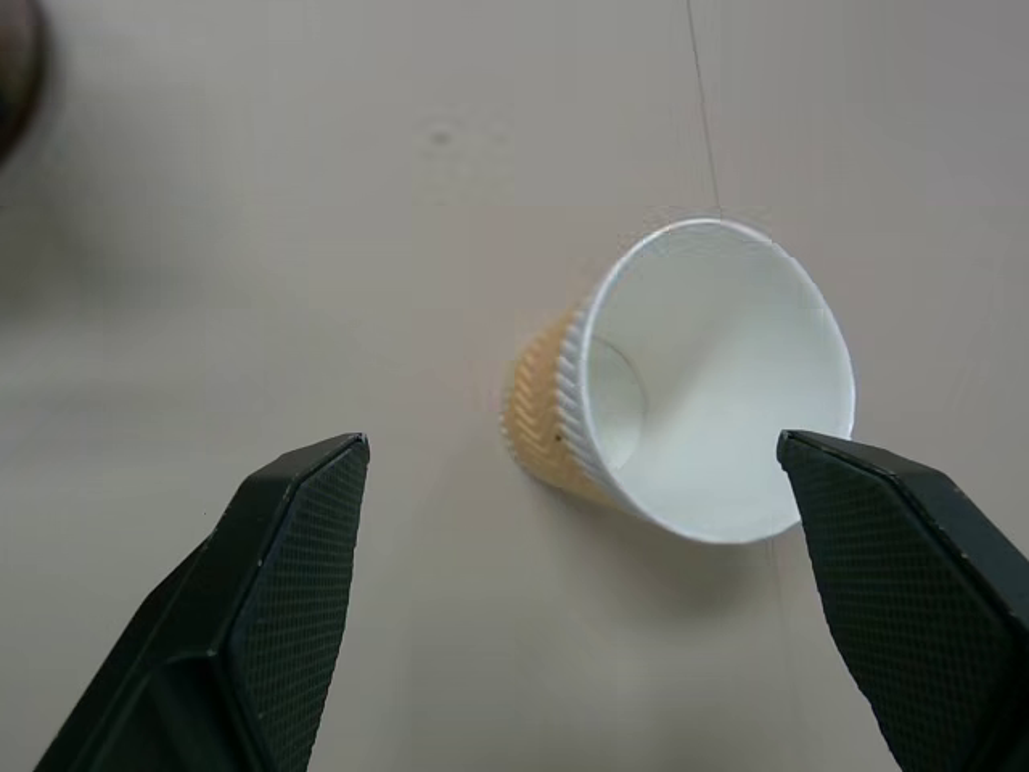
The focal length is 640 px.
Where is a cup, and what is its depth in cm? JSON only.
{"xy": [693, 386], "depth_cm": 20.8}
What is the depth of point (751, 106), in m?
0.276
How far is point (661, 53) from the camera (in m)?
0.262
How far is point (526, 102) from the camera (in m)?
0.239
